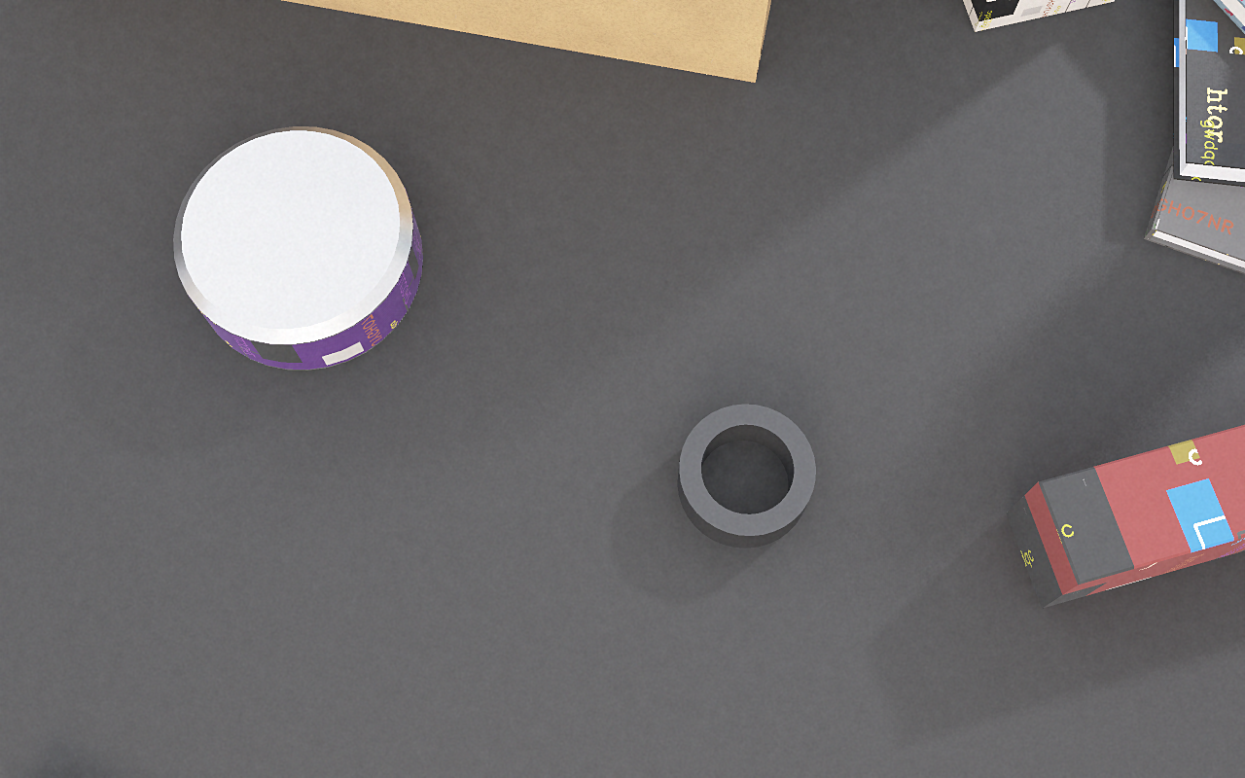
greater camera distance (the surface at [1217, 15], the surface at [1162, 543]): The surface at [1217, 15]
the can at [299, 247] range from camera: 50.4 cm
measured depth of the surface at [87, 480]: 51.3 cm
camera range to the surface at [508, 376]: 52.5 cm
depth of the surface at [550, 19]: 55.1 cm
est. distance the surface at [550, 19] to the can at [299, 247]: 13.4 cm
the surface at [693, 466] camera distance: 49.4 cm
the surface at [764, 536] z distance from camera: 49.0 cm
